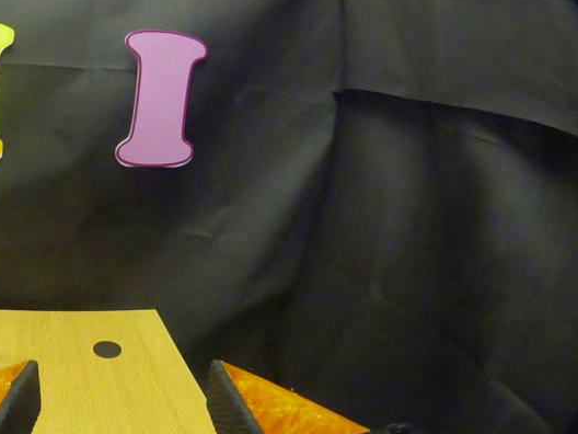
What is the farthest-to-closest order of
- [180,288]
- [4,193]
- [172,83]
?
[180,288], [172,83], [4,193]

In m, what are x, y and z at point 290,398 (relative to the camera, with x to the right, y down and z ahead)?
(0.008, 0.076, 0.119)

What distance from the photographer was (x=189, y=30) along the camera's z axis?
62.0 cm

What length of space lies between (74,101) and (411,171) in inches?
26.23

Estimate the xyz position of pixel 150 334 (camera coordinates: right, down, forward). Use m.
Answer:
(-0.271, 0.283, 0.649)

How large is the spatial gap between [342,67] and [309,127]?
21.1cm

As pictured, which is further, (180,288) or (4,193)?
(180,288)

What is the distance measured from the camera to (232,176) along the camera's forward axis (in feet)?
2.478

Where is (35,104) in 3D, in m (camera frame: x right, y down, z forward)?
(-0.435, -0.247, 0.480)

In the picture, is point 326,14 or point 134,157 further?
point 326,14

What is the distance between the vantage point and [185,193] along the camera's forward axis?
0.708 m

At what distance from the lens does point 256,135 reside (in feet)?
2.495

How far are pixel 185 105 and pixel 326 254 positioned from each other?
1.573ft

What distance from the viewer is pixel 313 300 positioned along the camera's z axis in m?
0.817

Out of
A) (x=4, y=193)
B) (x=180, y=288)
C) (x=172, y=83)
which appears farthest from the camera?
(x=180, y=288)

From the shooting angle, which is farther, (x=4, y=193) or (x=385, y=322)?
(x=385, y=322)

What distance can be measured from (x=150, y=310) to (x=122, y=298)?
0.081 meters

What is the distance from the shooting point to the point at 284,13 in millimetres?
731

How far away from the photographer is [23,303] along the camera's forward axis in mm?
551

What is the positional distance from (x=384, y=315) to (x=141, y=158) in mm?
598

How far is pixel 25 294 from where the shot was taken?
550mm

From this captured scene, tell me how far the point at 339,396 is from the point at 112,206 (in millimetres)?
676

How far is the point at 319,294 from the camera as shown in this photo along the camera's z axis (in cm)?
80.8
